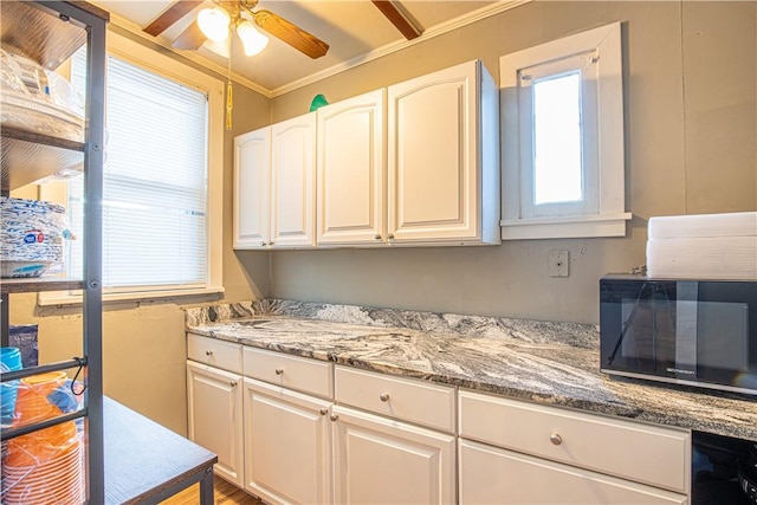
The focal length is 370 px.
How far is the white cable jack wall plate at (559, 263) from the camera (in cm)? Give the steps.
Opposite edges: (559, 250), (559, 277)
Real size: about 12.4 cm
Size in pixels = 277 - 250 = 27 px
Distance from the camera = focal length * real size / size in pixels = 370 * 12.4 / 27 = 169.9 cm
